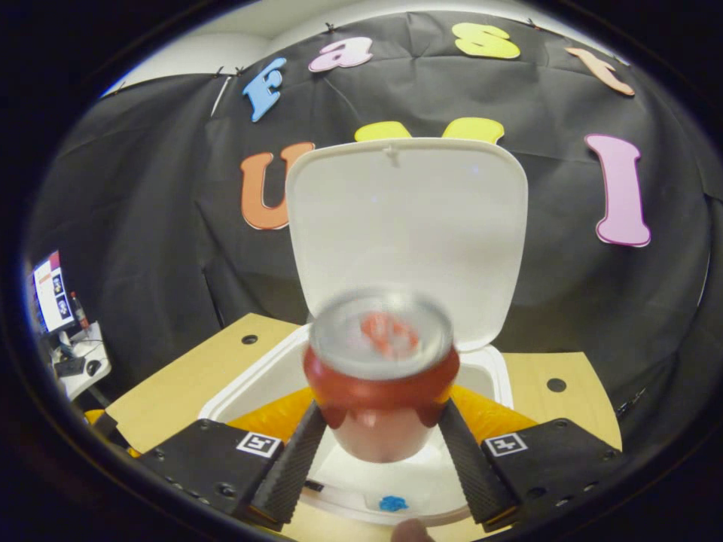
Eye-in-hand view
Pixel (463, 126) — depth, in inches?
15.8 inches
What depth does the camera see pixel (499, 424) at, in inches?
2.8 inches
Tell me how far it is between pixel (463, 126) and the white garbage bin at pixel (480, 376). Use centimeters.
53.4 centimeters
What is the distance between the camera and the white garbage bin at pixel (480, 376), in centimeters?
16.5 centimeters
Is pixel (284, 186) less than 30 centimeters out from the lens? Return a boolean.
false
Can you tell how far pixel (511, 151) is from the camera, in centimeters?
37.3 centimeters
